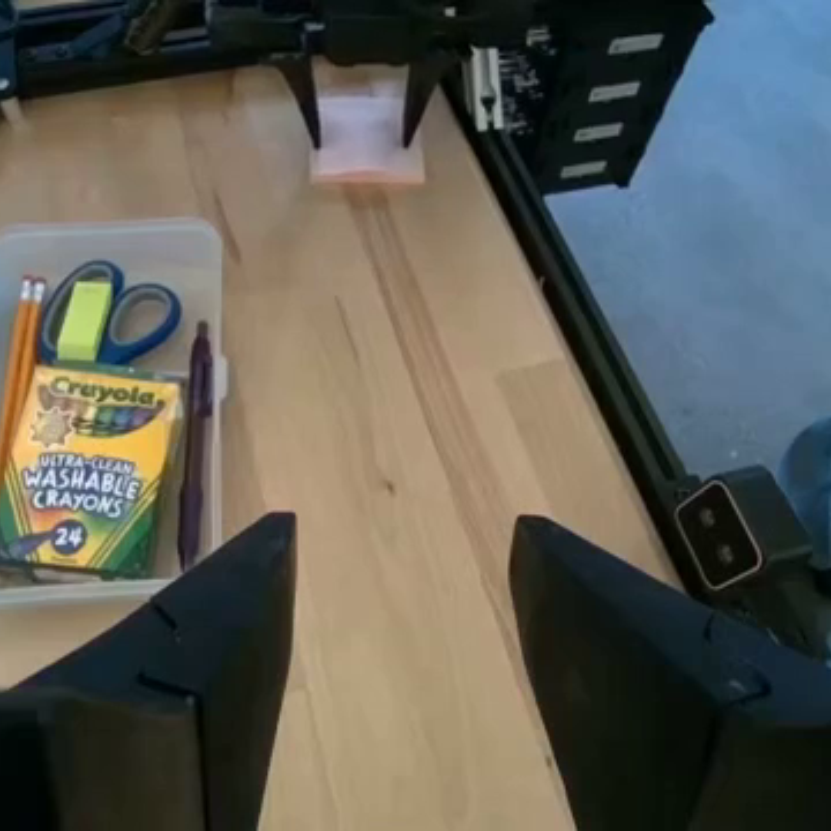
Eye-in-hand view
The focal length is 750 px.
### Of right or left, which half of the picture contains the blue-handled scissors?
left

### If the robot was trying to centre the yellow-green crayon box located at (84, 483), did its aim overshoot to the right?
yes

